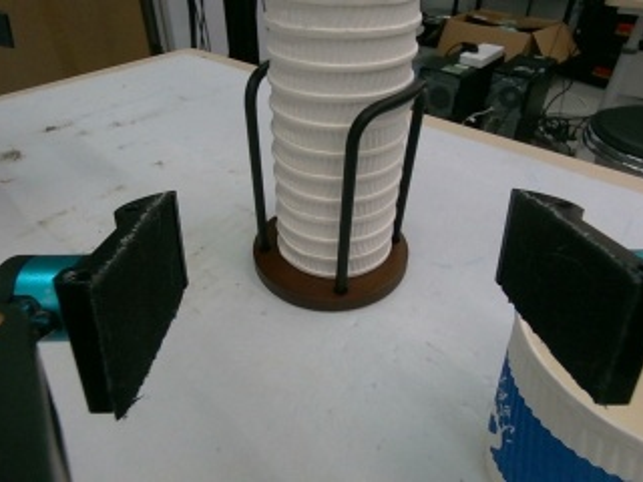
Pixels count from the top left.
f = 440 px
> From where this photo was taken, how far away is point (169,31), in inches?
I'd say 77.5 inches.
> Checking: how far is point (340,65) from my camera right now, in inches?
Estimated at 7.7 inches.
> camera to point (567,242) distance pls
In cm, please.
Point (567,242) sits about 8.5 centimetres away.
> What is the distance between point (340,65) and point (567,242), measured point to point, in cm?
14.1 centimetres or so.
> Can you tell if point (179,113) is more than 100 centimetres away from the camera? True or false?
false
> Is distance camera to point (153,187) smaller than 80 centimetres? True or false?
true
